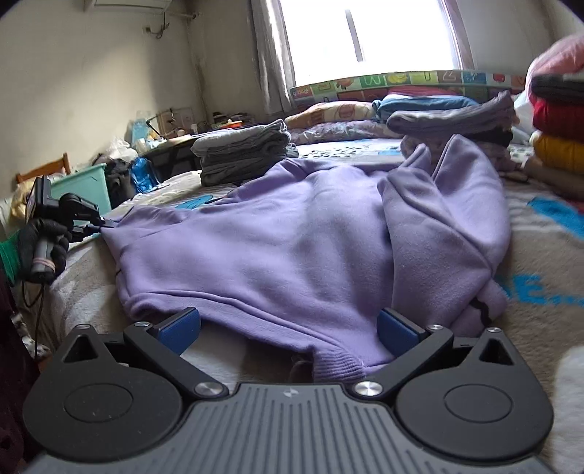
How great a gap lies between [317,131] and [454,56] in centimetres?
112.2

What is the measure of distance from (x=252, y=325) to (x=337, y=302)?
53 mm

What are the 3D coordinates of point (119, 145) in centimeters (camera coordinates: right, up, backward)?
(-104.4, 62.0, -135.5)

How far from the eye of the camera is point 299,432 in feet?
0.15

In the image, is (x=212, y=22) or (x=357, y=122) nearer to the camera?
(x=357, y=122)

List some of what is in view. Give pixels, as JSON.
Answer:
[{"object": "bright window", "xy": [369, 32]}]

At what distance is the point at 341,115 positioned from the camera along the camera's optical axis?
4.416ft

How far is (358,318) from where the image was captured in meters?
0.15

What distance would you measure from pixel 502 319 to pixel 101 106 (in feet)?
7.25

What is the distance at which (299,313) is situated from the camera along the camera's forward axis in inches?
6.35

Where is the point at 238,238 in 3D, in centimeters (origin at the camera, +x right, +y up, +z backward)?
(-5.1, 0.8, -27.0)

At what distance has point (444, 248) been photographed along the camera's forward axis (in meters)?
0.15

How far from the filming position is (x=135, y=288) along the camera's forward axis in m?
0.20

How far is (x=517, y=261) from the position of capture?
0.495ft

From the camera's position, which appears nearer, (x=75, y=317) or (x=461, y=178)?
(x=75, y=317)

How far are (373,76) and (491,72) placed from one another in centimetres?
80.6

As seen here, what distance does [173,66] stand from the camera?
1842 mm

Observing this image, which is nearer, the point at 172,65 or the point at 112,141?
the point at 112,141
